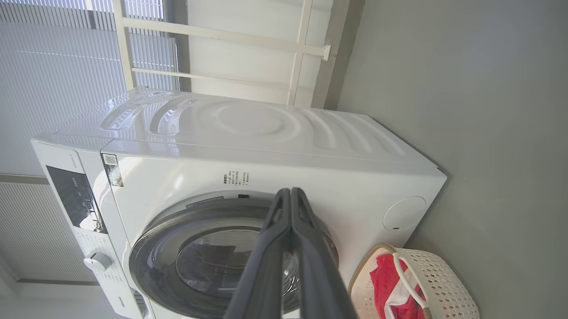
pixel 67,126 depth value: 405 mm
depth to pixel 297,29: 987 mm
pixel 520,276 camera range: 313 mm
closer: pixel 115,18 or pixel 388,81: pixel 388,81
